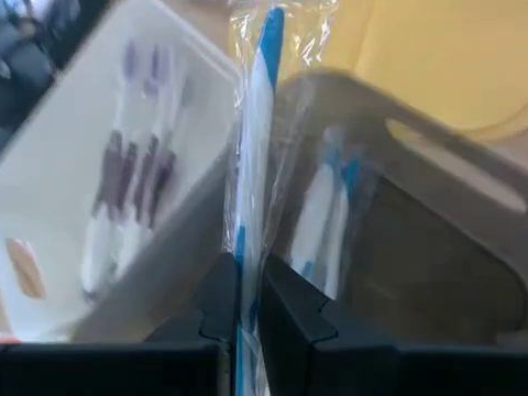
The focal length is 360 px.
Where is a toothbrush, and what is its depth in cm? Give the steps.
Location: (97, 263)
Edges: (102, 168), (129, 174)
Size in the image = √((129 − 102)² + (174 − 168)²) = 28 px
Real size ≈ 1.9 cm
Distance = focal length × real size / size in the image = 360 × 1.9 / 28 = 24.4 cm
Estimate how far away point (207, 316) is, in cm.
6.6
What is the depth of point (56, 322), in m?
0.218
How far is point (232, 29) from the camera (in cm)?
27.7
